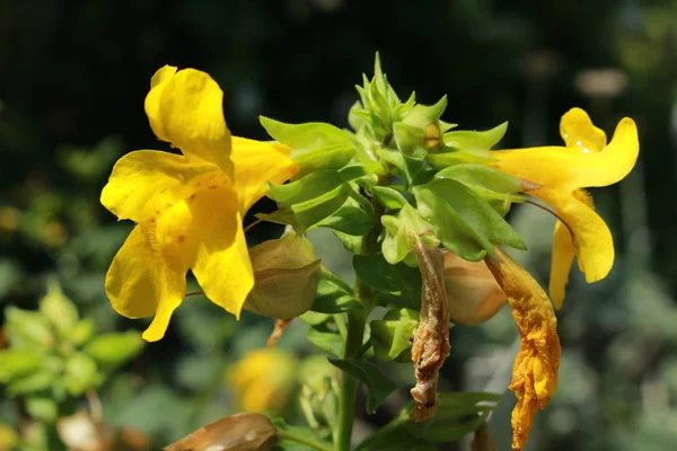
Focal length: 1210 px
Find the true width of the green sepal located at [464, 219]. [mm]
8 millimeters
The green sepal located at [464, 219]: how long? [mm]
16 millimeters
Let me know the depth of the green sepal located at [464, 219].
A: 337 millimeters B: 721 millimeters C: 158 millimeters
C
